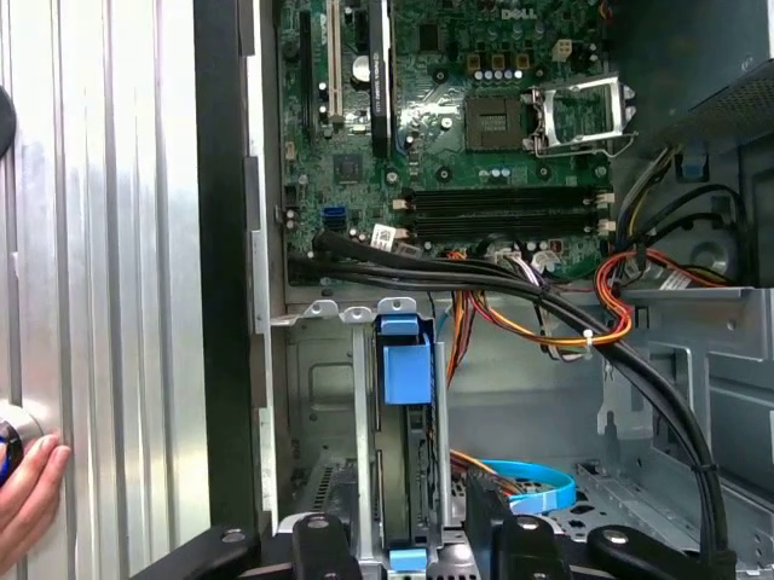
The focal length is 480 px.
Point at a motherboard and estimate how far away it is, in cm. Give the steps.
Position in the image: (439, 117)
Opposite edges: (282, 138), (585, 138)
Span in the image = 585 − 282 = 303 px
Real span ≈ 22.0 cm
Distance from the camera = focal length × real span / span in the image = 480 × 22.0 / 303 = 34.9 cm
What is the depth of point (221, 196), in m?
0.198
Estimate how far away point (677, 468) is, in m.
0.288
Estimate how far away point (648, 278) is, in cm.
33.4
